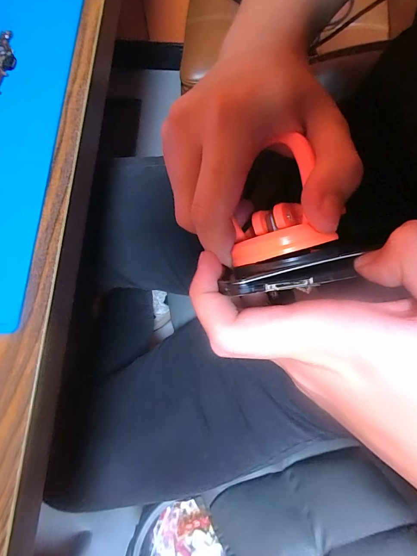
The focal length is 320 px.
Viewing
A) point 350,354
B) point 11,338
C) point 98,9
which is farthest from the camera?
point 98,9

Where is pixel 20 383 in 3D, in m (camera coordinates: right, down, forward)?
(-0.120, 0.066, 0.211)

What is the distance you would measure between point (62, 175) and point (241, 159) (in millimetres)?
157

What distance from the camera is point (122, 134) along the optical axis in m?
1.188

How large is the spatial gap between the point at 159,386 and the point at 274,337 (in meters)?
0.353

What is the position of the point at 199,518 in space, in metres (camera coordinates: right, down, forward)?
(-0.020, 0.491, 0.719)

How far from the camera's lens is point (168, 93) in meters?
1.160

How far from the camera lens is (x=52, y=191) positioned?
232 mm

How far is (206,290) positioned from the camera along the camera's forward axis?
5.98 inches

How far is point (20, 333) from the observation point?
214mm

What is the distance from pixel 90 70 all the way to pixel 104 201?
0.514ft

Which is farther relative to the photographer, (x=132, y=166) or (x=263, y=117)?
(x=132, y=166)

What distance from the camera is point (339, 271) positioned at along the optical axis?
15.2 centimetres

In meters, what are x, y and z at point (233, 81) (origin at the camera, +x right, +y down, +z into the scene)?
(0.012, -0.093, 0.145)

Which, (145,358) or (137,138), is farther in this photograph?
(137,138)

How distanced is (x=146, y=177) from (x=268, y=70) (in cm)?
27.3

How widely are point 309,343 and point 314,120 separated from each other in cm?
10.3

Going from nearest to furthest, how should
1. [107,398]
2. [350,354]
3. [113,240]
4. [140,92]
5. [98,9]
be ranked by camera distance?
[350,354] < [98,9] < [113,240] < [107,398] < [140,92]

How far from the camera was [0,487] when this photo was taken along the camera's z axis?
201 mm

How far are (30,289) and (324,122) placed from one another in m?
0.208

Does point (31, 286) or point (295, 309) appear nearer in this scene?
point (295, 309)

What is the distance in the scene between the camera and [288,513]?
1.449 ft

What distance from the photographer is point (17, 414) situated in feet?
0.681
